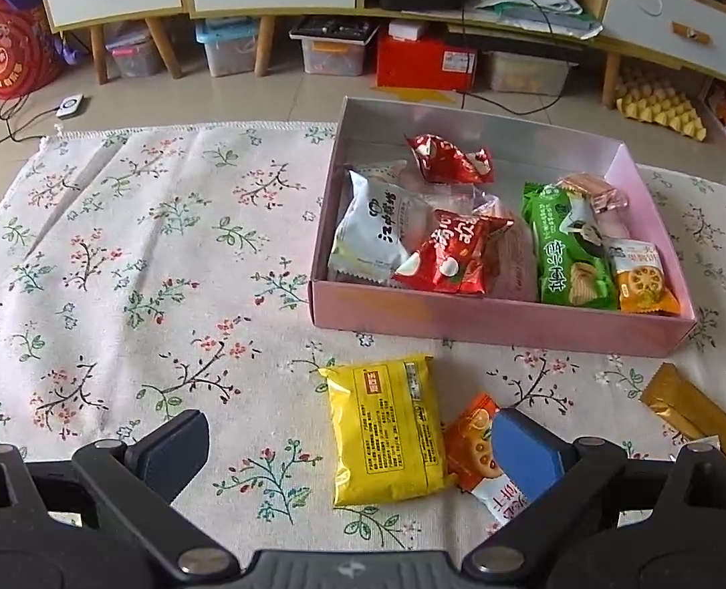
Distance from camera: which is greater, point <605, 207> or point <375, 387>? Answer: Point <605, 207>.
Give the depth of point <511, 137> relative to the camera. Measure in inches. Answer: ~15.3 inches.
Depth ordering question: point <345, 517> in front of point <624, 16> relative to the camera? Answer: Yes.
